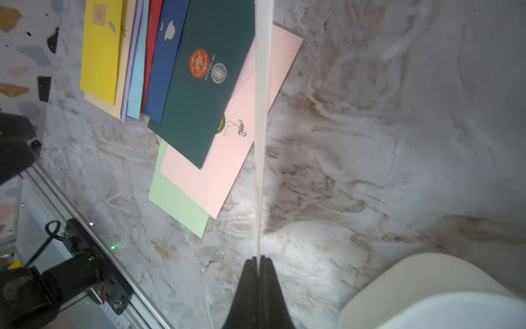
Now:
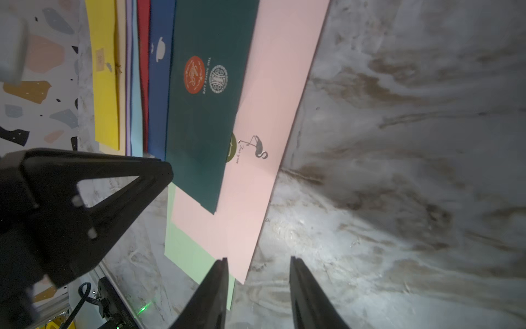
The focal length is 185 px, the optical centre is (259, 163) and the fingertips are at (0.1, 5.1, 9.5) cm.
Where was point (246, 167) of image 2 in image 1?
[230, 140]
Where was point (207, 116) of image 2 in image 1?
[205, 97]
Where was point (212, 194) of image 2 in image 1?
[201, 155]
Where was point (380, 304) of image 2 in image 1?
[296, 228]
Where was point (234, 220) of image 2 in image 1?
[214, 175]
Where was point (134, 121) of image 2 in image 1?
[133, 82]
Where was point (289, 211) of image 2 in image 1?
[254, 172]
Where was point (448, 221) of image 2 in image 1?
[333, 184]
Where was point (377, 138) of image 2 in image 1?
[309, 136]
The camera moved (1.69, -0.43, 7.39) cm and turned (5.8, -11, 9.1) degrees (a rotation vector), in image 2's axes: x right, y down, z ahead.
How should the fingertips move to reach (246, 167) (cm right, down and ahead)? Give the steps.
Match in image 1: (230, 140)
Lens distortion: small
Corrected for the turn = (230, 140) rotated by (-5.8, 11, -9.1) degrees = (264, 161)
Parallax in x = 264 - 246 = 18 px
Pixels from centre = 264 - 259 = 5 px
Depth = (focal length * move right - pixels from centre * move ahead) / parallax = (185 * 1.69 - 5 * 7.39) / 18 = (312.65 - 36.95) / 18 = 275.7 / 18 = 15.3 cm
Right of the camera = (x - centre x) * depth / focal length = (246 - 259) * 15.3 / 185 = -1.1 cm
Down from the camera = (y - centre y) * depth / focal length = (167 - 163) * 15.3 / 185 = 0.3 cm
From the fingertips = (right, down, depth) - fingertips = (-1.1, 0.3, 15.3) - (0.1, 5.1, 9.5) = (-1.2, -4.8, 5.8) cm
Between the fingers? no
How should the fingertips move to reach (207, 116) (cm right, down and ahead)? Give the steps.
Match in image 1: (205, 97)
Lens distortion: small
Corrected for the turn = (205, 97) rotated by (-5.8, 11, -9.1) degrees = (235, 126)
Parallax in x = 235 - 207 = 28 px
Pixels from centre = 235 - 259 = -24 px
Depth = (focal length * move right - pixels from centre * move ahead) / parallax = (185 * 1.69 - (-24) * 7.39) / 28 = (312.65 - (-177.36)) / 28 = 490.01 / 28 = 17.5 cm
Right of the camera: about -4.9 cm
Down from the camera: about -4.1 cm
From the fingertips = (right, down, depth) - fingertips = (-4.9, -4.1, 17.5) - (0.1, 5.1, 9.5) = (-5.0, -9.2, 8.0) cm
Between the fingers? no
